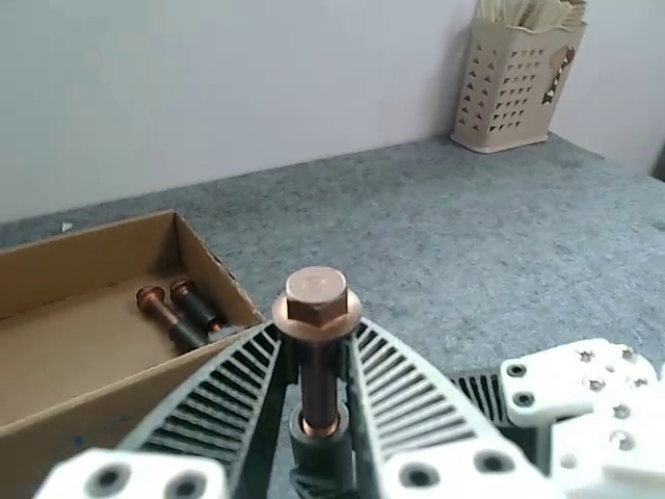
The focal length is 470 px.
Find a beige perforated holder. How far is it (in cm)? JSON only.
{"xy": [519, 78], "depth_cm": 58.7}
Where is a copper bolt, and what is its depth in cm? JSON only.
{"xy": [317, 301], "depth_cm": 10.9}
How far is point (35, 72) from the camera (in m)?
0.379
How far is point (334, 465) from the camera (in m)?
0.134
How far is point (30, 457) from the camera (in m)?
0.218
